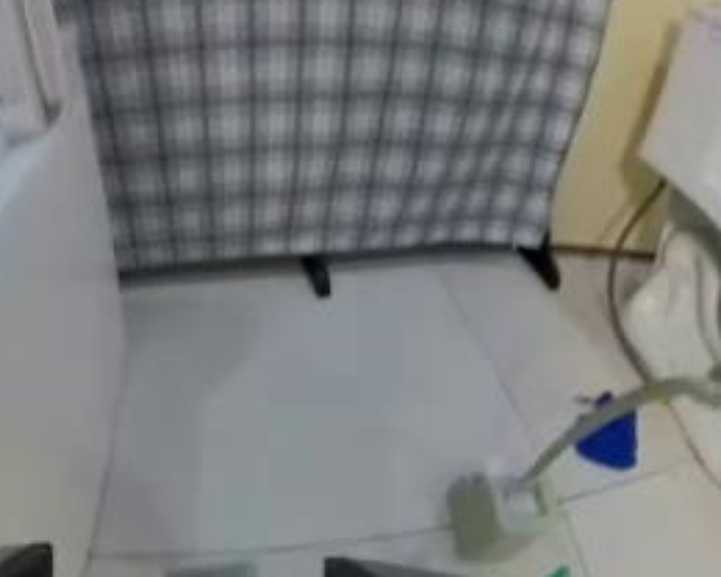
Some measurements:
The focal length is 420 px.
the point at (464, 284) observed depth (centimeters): 97.5
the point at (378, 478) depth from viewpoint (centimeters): 59.5
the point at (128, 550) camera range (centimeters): 41.4
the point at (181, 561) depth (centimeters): 42.6
